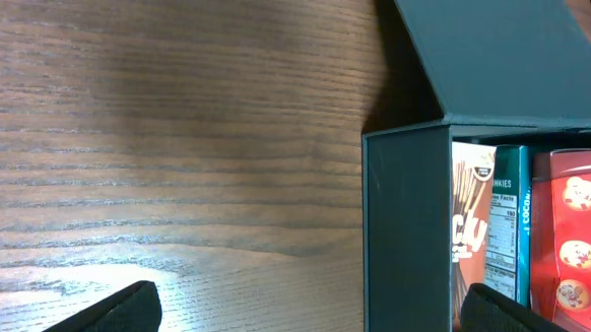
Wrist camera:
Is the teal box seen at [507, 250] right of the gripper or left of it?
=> right
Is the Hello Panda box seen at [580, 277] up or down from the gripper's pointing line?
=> down
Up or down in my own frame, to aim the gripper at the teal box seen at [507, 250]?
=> down
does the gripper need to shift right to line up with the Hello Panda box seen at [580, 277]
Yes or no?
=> yes
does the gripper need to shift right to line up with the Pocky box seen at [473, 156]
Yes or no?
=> yes
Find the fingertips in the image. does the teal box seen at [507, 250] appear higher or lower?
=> higher
